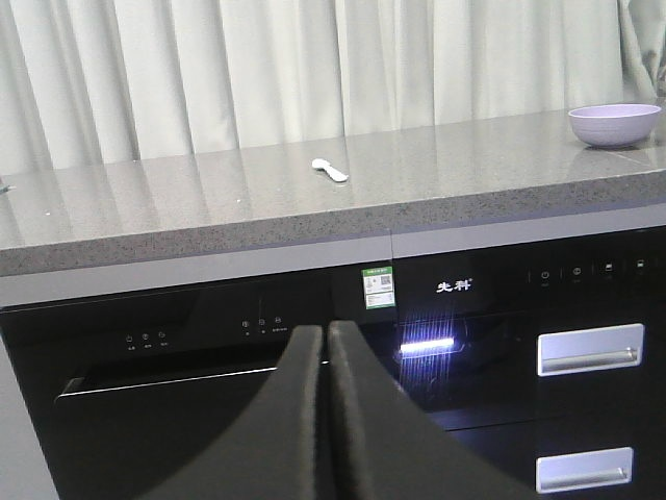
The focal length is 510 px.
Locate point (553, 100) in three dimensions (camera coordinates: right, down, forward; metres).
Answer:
(0.583, -0.322, 1.307)

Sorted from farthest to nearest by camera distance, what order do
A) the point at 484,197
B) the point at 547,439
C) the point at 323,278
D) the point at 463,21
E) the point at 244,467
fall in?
the point at 463,21 → the point at 547,439 → the point at 323,278 → the point at 484,197 → the point at 244,467

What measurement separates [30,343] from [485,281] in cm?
67.6

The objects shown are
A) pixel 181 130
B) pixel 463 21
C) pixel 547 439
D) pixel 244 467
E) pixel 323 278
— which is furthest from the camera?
pixel 181 130

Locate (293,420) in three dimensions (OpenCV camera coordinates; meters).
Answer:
(-0.004, 0.029, 0.078)

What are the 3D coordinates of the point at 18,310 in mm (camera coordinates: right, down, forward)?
(-435, 118, 753)

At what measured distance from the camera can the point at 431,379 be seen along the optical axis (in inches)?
32.33

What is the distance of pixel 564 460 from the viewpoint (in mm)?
881

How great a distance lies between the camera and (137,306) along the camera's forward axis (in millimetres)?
762

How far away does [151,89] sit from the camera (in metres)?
1.28

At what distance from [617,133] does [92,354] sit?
0.87m

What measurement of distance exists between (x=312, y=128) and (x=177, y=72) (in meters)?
0.36

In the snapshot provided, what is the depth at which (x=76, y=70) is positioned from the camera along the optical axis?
1309 millimetres

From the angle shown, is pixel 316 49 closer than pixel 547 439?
No

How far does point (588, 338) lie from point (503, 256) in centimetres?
19.9

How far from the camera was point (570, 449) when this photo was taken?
2.865 ft

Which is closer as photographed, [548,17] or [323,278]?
[323,278]

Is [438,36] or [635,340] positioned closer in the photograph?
[635,340]

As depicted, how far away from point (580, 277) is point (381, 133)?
640 mm

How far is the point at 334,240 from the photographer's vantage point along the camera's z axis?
73.6 cm

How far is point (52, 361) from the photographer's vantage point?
780 millimetres

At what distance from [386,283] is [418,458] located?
707 millimetres

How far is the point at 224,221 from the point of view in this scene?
0.73 meters
